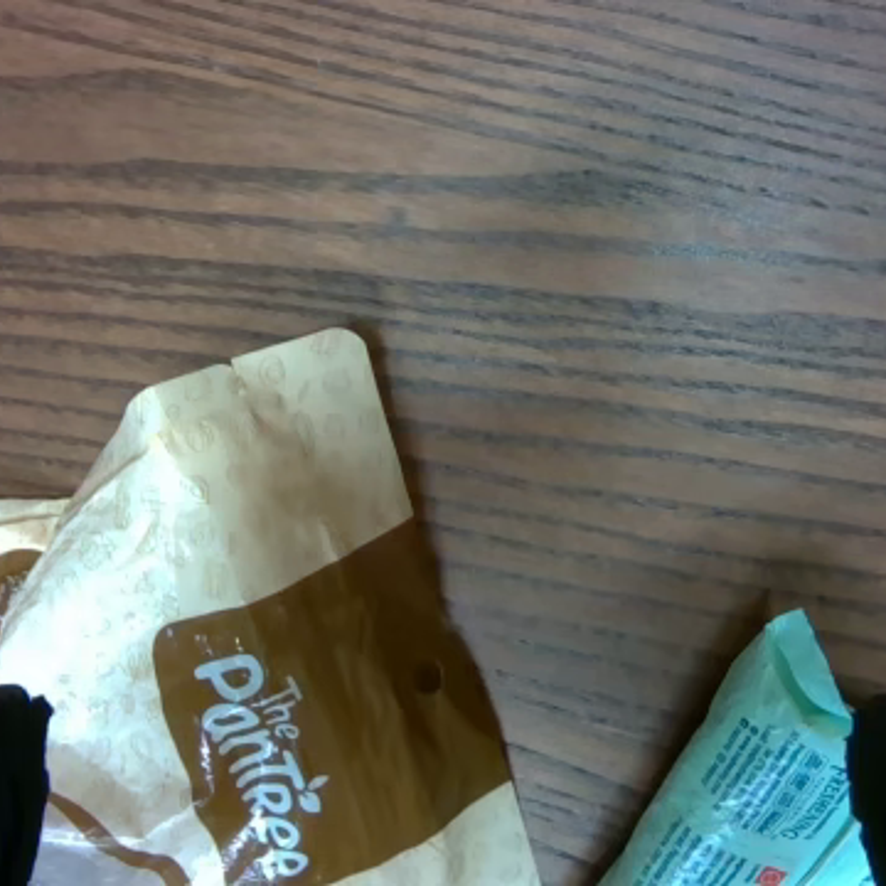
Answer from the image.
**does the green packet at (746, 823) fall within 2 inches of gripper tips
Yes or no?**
no

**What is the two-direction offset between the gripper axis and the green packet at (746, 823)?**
right: 2.2 inches / down: 2.5 inches

